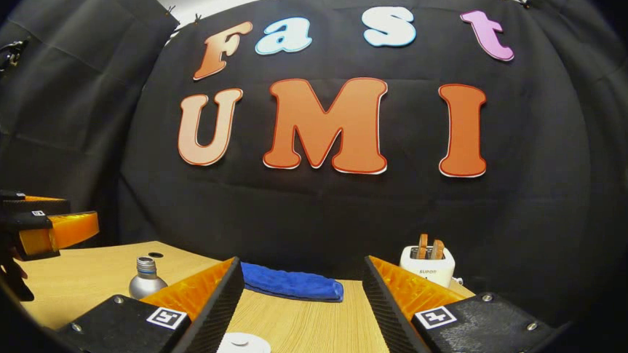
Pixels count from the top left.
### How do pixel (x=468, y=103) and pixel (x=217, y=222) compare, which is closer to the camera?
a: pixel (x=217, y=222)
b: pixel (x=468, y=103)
b

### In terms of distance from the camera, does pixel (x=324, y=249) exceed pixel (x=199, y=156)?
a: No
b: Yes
a

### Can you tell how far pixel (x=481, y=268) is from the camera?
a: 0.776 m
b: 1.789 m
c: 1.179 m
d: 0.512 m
d

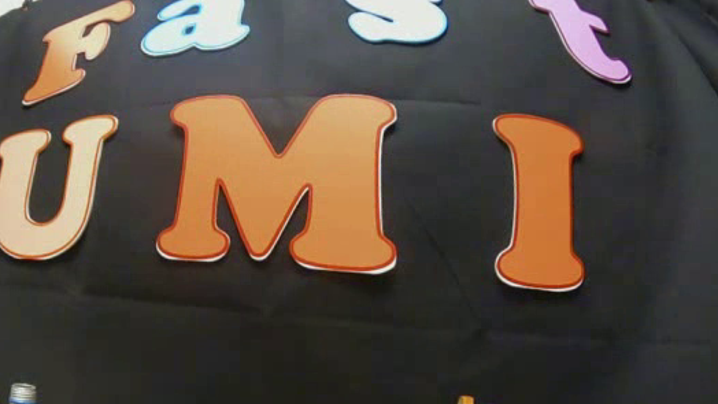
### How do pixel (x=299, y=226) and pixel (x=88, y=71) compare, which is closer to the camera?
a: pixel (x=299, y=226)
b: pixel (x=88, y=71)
a

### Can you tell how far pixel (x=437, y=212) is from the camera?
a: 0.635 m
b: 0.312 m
a

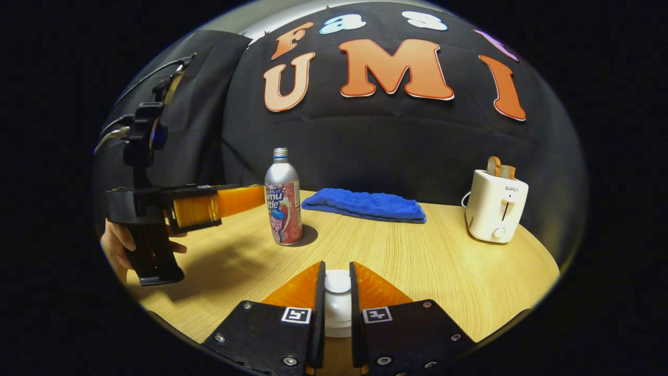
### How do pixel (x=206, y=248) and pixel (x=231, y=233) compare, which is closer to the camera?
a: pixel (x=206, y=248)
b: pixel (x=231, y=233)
a

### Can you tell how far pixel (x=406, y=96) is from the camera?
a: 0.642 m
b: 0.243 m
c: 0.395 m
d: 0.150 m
c

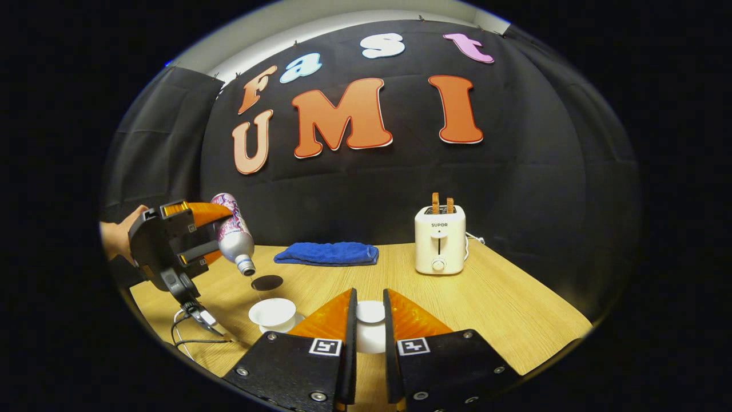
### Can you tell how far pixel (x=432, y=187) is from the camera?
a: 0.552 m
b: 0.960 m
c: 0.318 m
a

